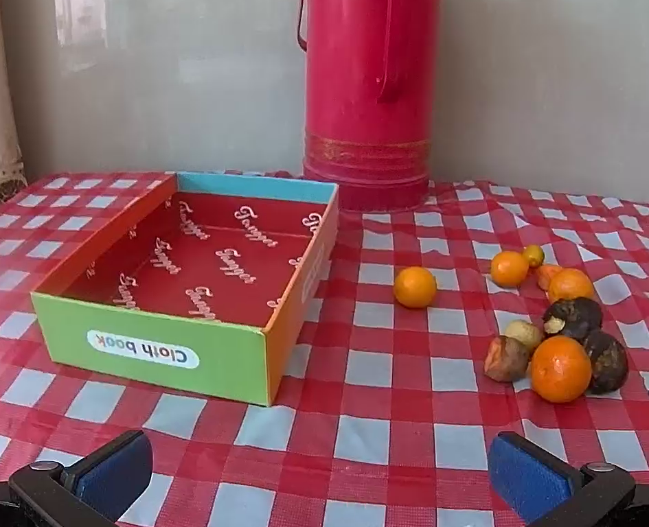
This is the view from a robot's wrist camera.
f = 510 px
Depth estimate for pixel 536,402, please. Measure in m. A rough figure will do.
About 0.30 m.

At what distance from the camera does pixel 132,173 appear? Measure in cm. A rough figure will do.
Depth: 69 cm.

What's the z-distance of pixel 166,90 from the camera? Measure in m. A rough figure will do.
The depth is 0.68 m.

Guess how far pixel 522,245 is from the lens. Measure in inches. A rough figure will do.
It's about 20 in away.

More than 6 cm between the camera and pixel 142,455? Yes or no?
Yes

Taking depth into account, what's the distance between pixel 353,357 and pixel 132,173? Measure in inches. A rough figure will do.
The distance is about 19 in.

